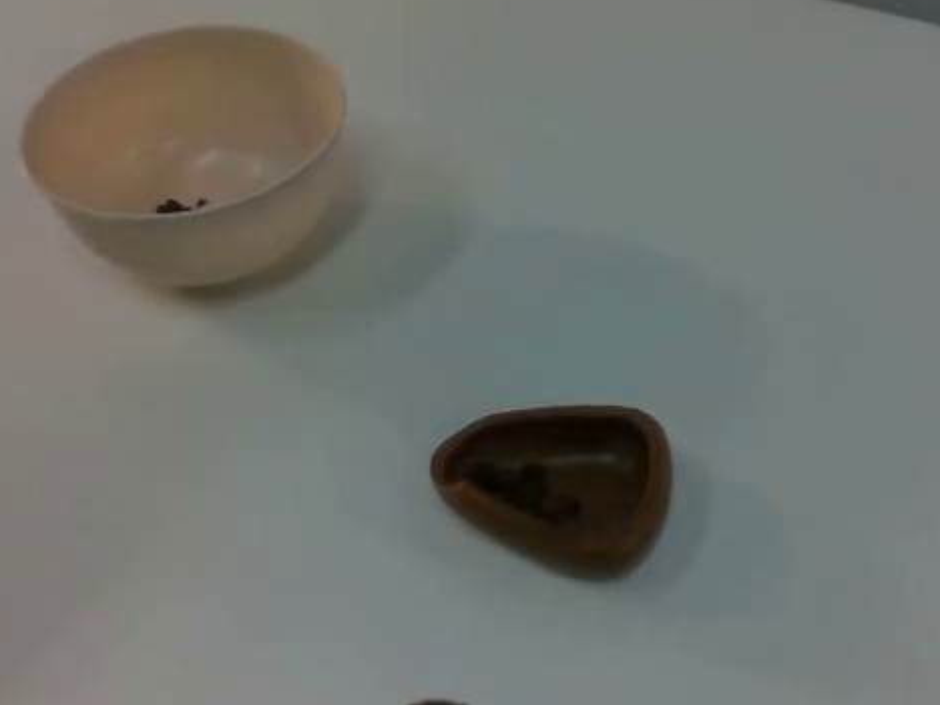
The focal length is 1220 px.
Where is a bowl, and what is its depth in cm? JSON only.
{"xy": [211, 125], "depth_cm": 62.2}
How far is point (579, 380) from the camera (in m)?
0.532
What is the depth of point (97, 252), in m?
0.549
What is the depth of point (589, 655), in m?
0.442
